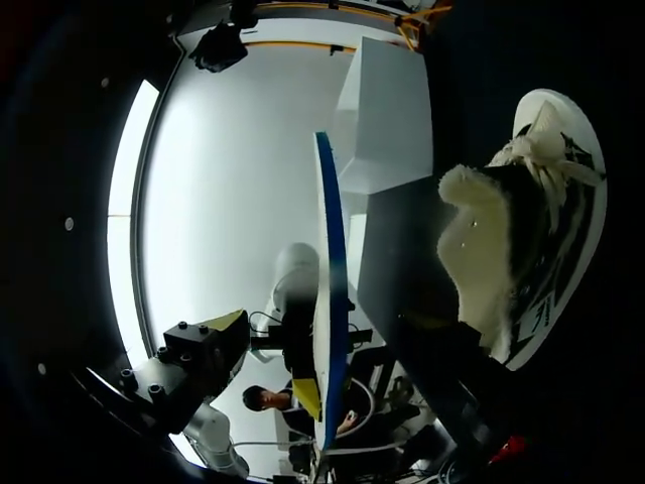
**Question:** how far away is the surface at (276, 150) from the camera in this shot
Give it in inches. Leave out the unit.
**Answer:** 57.3

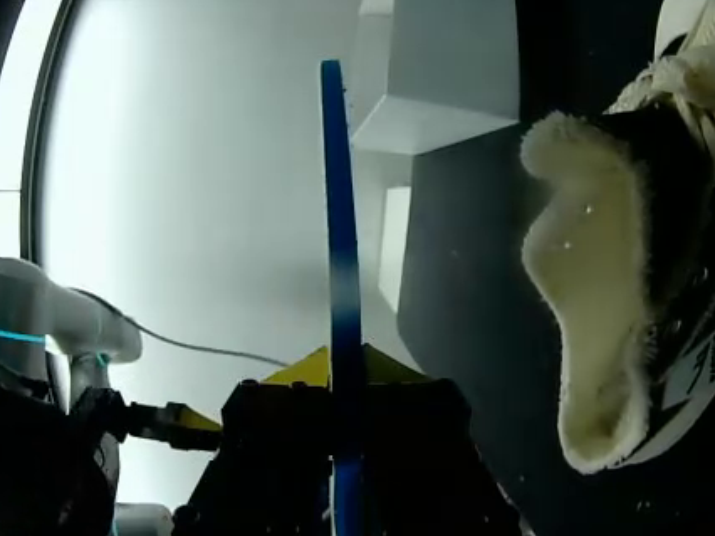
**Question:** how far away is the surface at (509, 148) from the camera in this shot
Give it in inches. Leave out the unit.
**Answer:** 13.0

